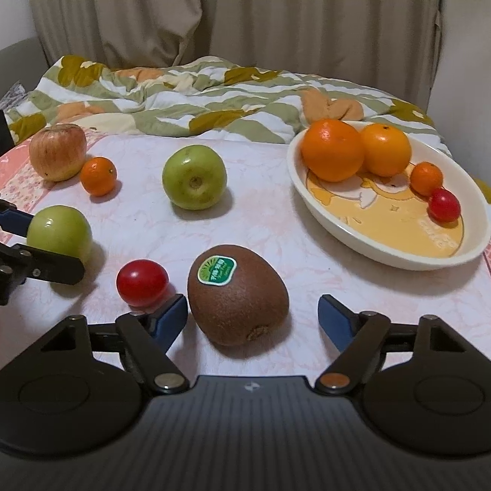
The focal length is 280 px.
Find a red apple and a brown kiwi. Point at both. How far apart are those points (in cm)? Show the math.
Red apple: at (57, 151), depth ≈ 23.2 cm
Brown kiwi: at (238, 300), depth ≈ 13.3 cm
Offset across the image ≈ 22.5 cm
Depth offset = 23.2 - 13.3 = 9.9 cm
Straight-line distance = √(offset across the image² + depth offset²) = √(22.5² + 9.9²) = 24.6 cm
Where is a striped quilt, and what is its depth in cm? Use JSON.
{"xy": [209, 98], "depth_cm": 86.1}
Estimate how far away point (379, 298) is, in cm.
17.5
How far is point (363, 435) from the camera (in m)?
0.039
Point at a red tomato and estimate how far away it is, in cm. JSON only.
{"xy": [142, 281], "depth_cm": 15.5}
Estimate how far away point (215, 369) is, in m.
0.144
